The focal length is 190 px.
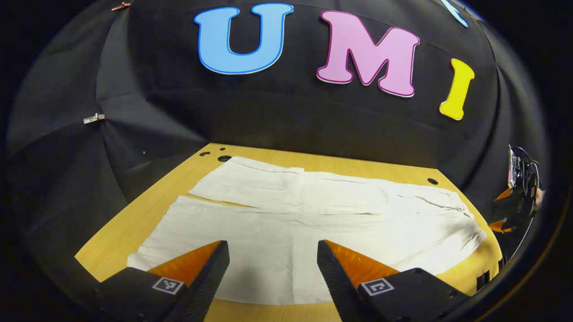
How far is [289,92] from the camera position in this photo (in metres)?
0.599

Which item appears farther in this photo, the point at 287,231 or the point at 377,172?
the point at 377,172

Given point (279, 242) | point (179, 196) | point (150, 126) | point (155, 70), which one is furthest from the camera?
point (150, 126)

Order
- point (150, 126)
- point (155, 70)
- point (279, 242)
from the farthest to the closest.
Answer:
point (150, 126) → point (155, 70) → point (279, 242)

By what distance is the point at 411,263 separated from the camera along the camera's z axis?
0.266 meters

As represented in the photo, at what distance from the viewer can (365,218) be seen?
419 millimetres

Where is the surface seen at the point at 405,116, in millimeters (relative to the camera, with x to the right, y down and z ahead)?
(461, -193, 578)

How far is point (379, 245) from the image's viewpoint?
33.3 cm

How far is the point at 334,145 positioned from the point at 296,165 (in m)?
0.190

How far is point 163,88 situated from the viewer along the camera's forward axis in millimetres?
606

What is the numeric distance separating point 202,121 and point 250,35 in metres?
0.464

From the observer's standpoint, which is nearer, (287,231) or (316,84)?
(287,231)

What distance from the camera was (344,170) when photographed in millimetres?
674

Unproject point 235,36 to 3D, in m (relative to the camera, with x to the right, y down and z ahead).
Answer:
(-0.165, -0.483, 0.465)

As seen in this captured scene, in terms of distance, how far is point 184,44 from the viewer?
48.0 centimetres

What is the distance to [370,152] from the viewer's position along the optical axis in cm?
72.3

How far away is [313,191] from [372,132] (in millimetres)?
371

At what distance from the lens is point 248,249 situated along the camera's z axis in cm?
31.7

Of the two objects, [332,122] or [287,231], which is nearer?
[287,231]

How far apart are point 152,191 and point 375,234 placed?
647 mm

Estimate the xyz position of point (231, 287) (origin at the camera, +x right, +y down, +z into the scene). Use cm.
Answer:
(-8.9, 24.4, 22.7)

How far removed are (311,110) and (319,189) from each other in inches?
12.71

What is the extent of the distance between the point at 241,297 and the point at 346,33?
0.796 meters
